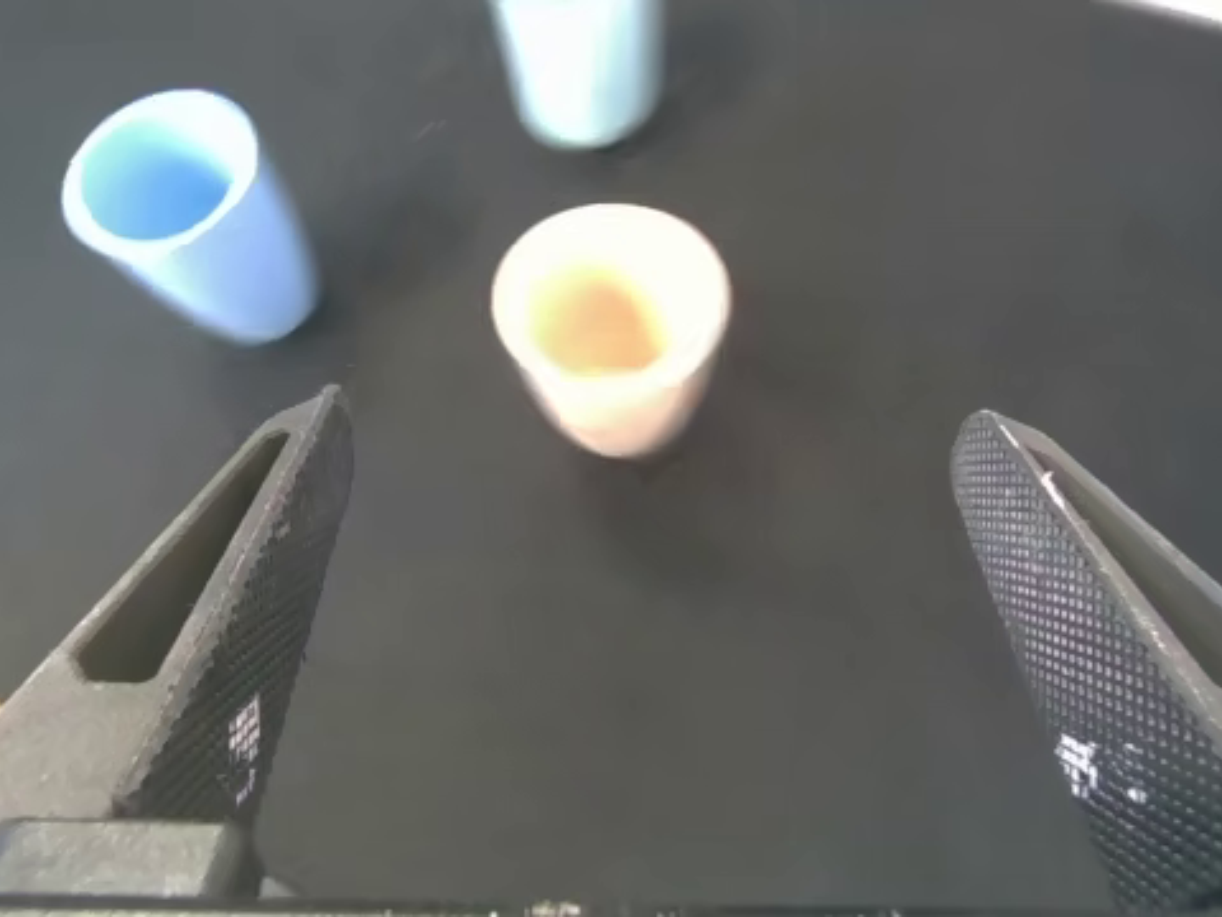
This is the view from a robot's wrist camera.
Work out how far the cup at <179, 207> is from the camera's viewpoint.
38 cm from the camera.
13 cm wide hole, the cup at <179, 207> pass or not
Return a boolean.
true
